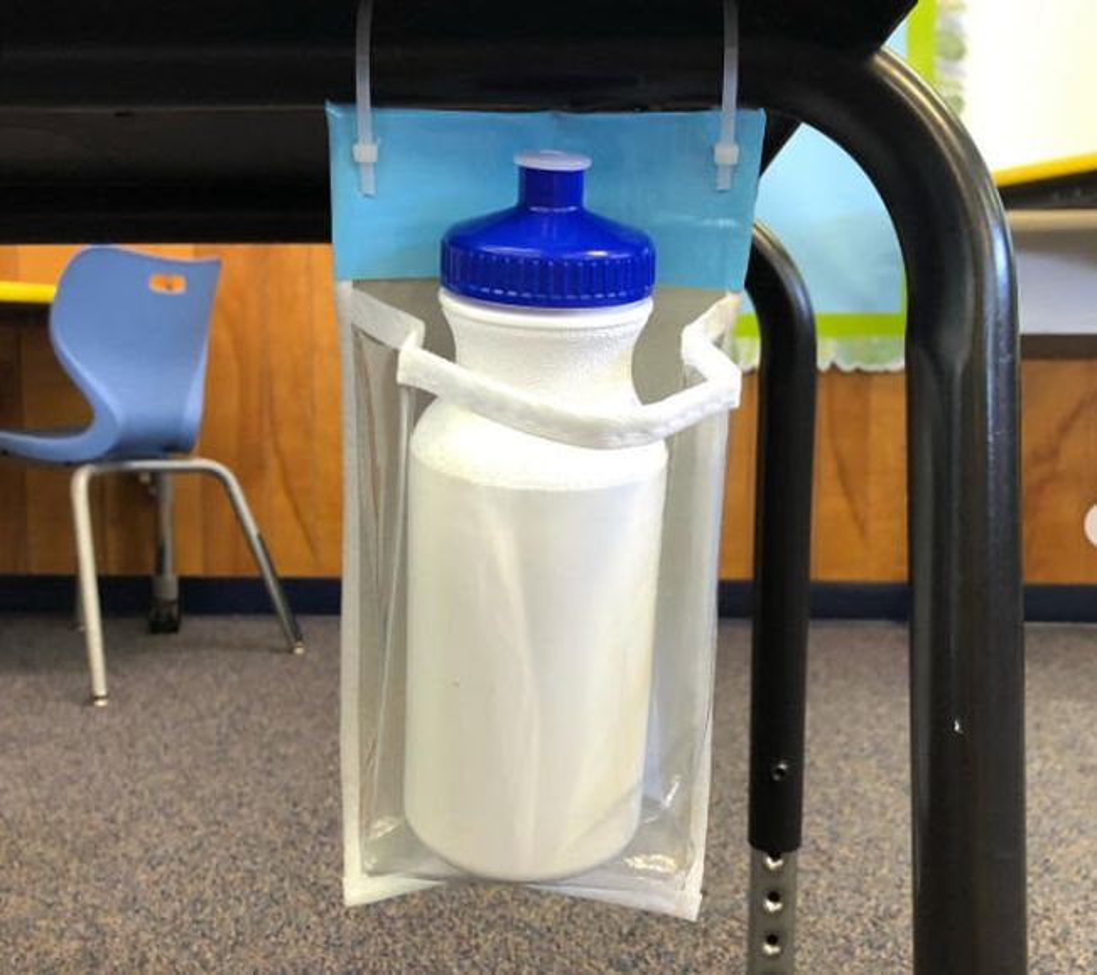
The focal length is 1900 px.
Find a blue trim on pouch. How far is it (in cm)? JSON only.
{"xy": [483, 183], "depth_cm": 51.1}
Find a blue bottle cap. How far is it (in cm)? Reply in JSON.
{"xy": [549, 245], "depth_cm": 48.2}
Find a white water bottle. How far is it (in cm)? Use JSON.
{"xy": [532, 552], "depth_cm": 50.3}
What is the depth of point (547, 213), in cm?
48.9
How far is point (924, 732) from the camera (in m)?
0.44
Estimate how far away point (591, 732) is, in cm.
52.9
